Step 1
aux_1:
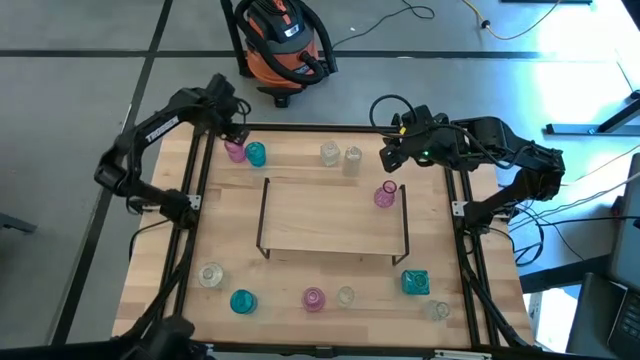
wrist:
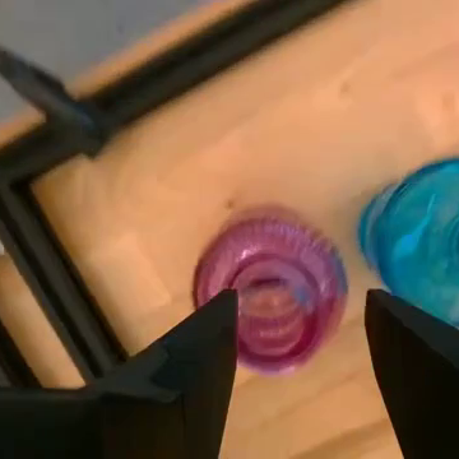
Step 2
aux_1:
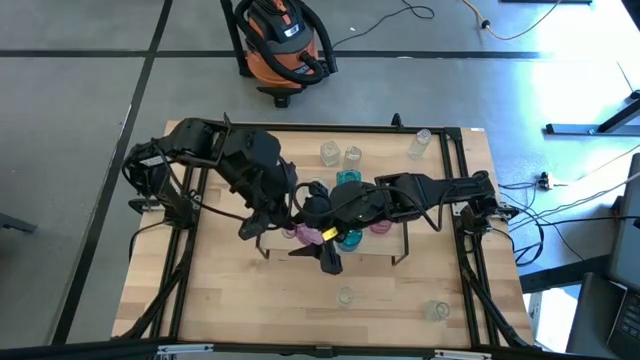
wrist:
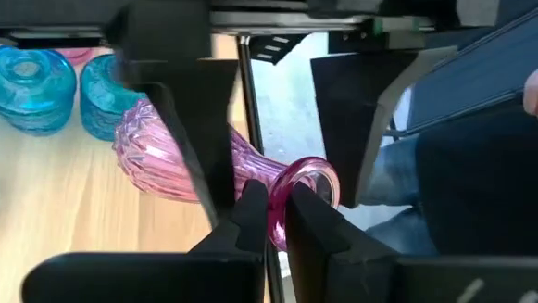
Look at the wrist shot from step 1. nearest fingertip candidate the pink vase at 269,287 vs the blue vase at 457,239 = The pink vase
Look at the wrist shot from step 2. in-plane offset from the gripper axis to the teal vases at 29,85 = Left: 0.183 metres, then up: 0.015 metres
